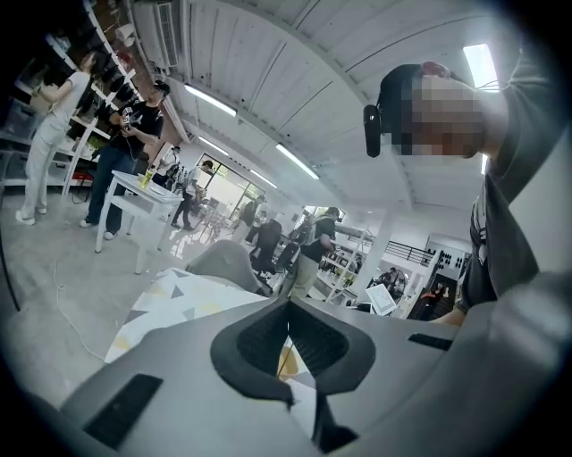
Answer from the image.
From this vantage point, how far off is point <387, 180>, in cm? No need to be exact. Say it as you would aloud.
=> two hundred nineteen centimetres
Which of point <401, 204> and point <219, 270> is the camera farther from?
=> point <401, 204>
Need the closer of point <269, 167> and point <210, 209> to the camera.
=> point <210, 209>
